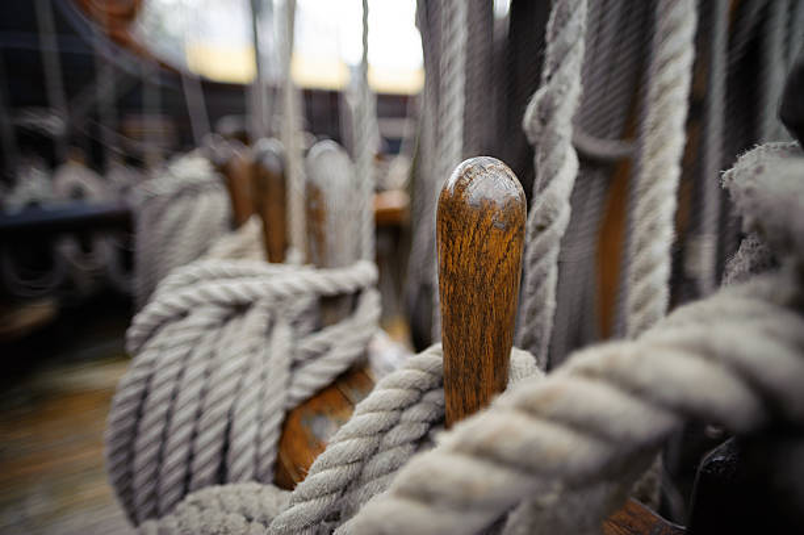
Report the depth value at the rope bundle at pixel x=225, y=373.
47.5 centimetres

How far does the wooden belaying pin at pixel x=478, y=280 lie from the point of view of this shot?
28.9 centimetres

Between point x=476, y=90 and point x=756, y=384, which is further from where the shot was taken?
point x=476, y=90

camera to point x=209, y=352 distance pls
48.3 centimetres

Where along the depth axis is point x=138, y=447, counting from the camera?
47.2 centimetres

